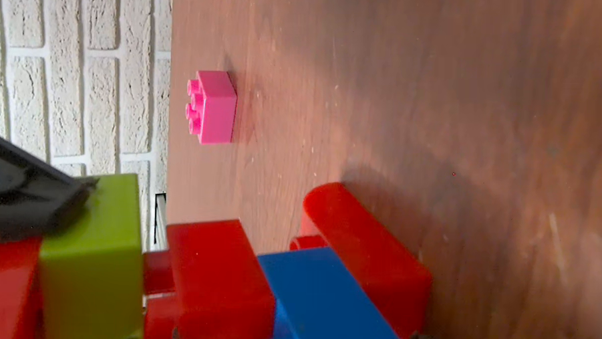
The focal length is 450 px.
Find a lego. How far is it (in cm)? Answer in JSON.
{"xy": [210, 108], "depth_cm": 25.3}
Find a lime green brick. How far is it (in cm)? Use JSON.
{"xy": [89, 259], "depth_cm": 9.4}
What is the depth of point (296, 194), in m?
0.173
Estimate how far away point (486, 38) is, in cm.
8.4
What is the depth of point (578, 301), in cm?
6.8
